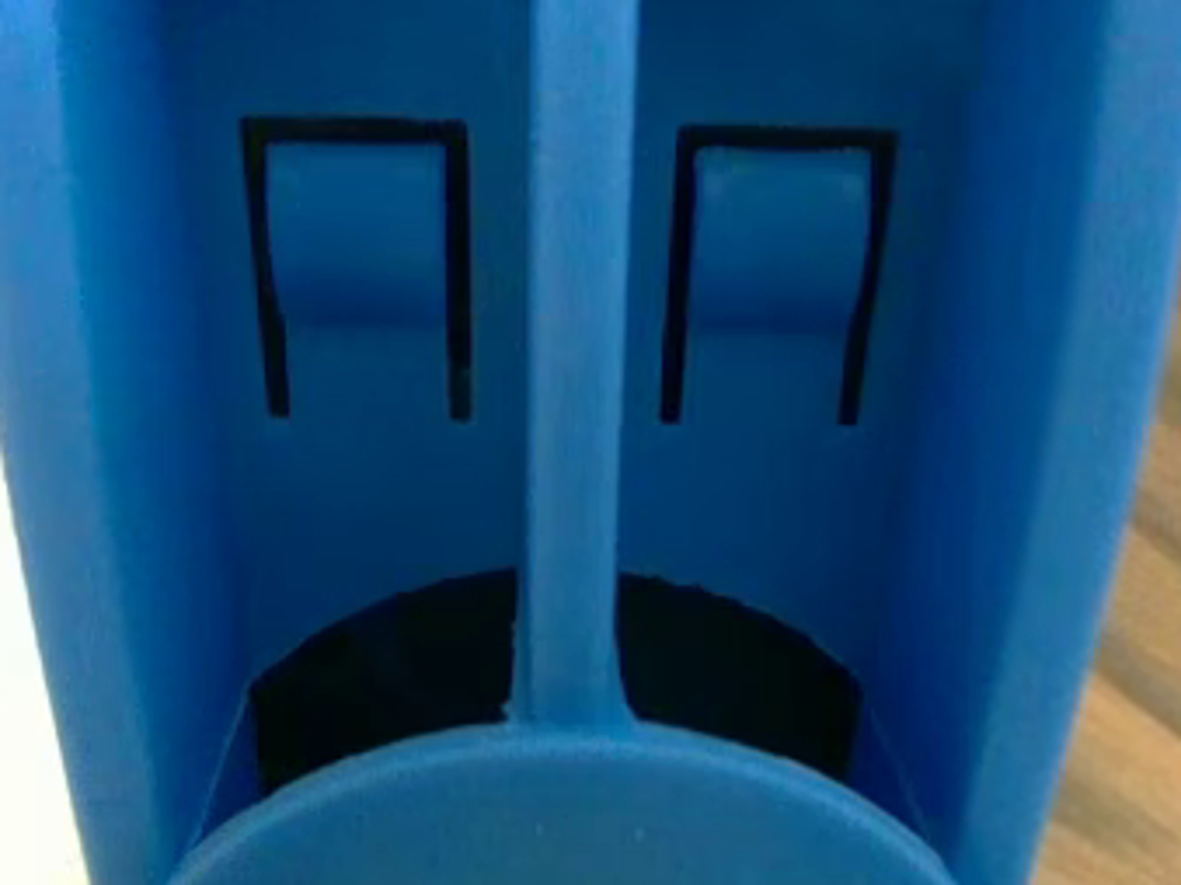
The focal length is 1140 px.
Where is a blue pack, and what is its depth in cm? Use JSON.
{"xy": [580, 304], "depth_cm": 5.1}
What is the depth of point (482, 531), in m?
0.069
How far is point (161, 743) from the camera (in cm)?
6.3
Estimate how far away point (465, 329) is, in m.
0.065
